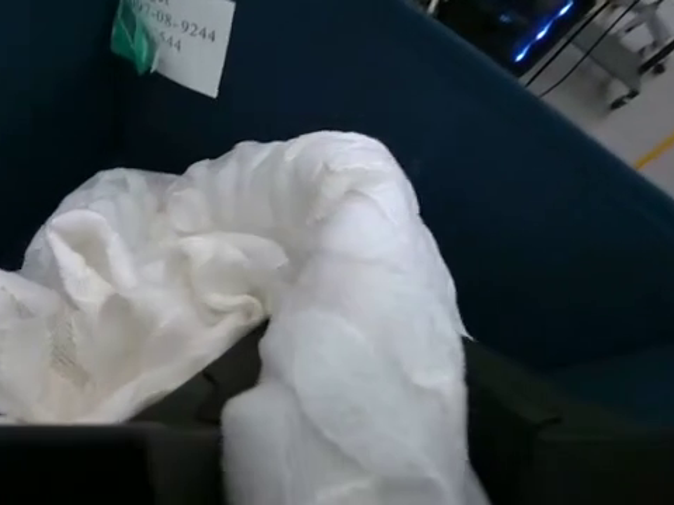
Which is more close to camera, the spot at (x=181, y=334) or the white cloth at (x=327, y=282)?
the white cloth at (x=327, y=282)

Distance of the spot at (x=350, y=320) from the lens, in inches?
2.7 inches

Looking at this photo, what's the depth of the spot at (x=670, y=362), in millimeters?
180 millimeters

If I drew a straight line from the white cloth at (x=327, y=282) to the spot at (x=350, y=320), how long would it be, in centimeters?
0.8 centimeters

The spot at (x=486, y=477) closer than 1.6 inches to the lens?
no

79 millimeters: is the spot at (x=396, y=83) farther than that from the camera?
yes

